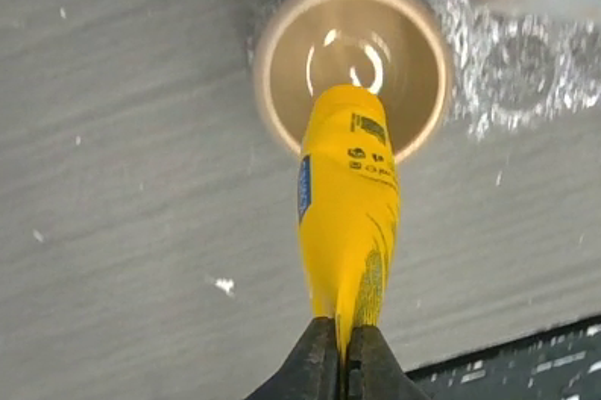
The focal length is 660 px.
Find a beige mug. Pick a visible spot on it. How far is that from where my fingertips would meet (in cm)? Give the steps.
Where the fingertips would meet: at (341, 330), depth ≈ 14.9 cm
Beige mug: at (354, 34), depth ≈ 34.5 cm
Forward = object depth - fingertip depth = 34.5 - 14.9 = 19.6 cm
Right of the fingertips ≈ 0.4 cm
Down from the fingertips ≈ -13.2 cm
Total distance = sqrt(forward^2 + right^2 + down^2) = sqrt(19.6^2 + 0.4^2 + (-13.2)^2) = 23.6 cm
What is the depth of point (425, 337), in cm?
45.6
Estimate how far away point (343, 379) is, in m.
0.108
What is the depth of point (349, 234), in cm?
16.7
